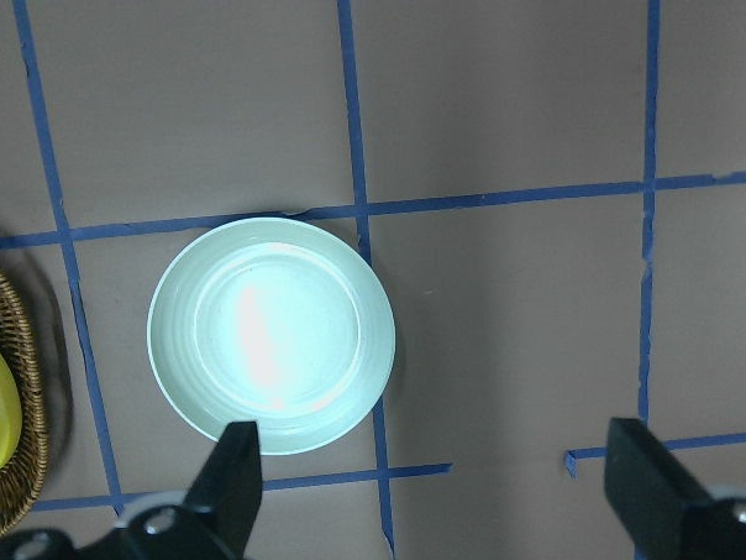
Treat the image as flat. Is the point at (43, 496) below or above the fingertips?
The point at (43, 496) appears below the fingertips in the image.
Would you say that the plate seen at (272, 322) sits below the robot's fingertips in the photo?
Nope.
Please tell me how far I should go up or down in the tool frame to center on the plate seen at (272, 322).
Move the gripper 5.1cm down.
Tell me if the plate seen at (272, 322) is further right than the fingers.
nope
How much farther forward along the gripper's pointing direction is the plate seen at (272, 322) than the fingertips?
Estimated 31.7cm.
